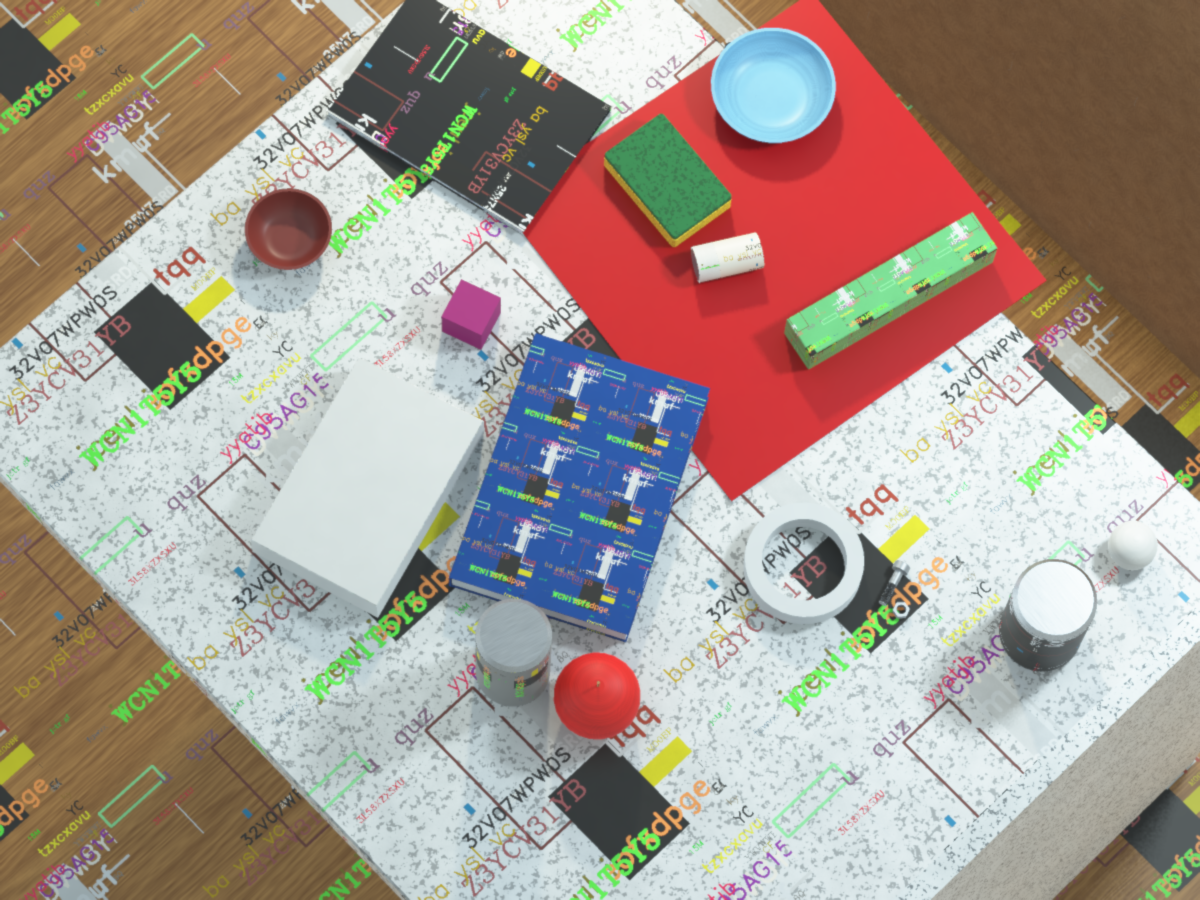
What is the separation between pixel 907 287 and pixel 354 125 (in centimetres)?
53.1

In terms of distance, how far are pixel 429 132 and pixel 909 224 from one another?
450 mm

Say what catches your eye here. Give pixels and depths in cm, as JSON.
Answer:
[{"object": "block", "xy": [471, 314], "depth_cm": 380.6}, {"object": "sponge", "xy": [667, 180], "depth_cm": 386.5}]

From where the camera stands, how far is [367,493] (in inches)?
147.77

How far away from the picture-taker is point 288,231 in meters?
3.865

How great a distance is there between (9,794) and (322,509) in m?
0.760

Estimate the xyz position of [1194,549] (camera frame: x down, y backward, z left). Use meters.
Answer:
(0.089, -3.796, -0.534)

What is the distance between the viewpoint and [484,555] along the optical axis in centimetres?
374.7

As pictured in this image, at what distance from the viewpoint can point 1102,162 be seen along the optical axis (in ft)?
14.153

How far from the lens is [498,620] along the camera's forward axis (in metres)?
3.631

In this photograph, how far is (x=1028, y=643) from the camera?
368.6 cm

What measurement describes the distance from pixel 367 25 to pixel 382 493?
3.311 ft

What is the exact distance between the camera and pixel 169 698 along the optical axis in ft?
14.375

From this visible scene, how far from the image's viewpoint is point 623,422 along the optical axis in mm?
3790

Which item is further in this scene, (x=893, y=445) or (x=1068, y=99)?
(x=1068, y=99)

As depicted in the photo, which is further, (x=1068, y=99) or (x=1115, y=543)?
(x=1068, y=99)

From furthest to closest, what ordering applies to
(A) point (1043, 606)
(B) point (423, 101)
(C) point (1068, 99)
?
(C) point (1068, 99)
(B) point (423, 101)
(A) point (1043, 606)

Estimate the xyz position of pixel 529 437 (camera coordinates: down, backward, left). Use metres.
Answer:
(-0.011, -3.783, 0.063)
